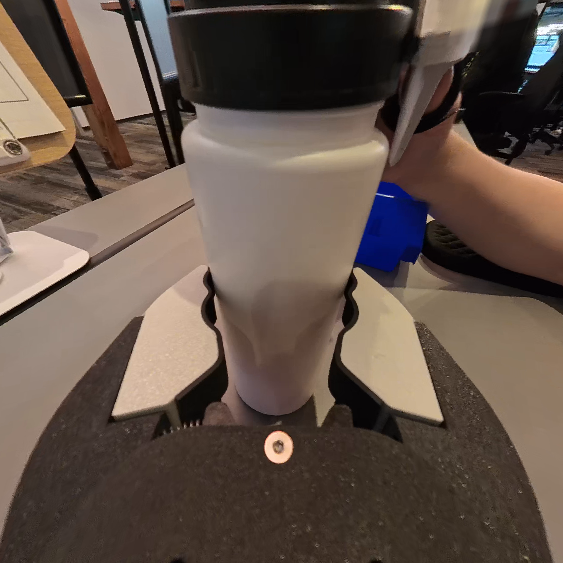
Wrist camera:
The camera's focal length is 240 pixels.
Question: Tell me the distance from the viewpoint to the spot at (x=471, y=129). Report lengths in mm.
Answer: Approx. 1630 millimeters.

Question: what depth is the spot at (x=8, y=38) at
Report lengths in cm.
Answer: Approx. 21.6 centimeters.

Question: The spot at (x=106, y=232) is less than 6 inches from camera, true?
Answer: No.

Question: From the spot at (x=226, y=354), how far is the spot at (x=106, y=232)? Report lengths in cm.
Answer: Approx. 30.3 centimeters.

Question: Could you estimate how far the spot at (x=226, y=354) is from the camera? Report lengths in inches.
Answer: Approx. 8.4 inches.

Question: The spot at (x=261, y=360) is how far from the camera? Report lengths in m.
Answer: Approx. 0.127 meters.

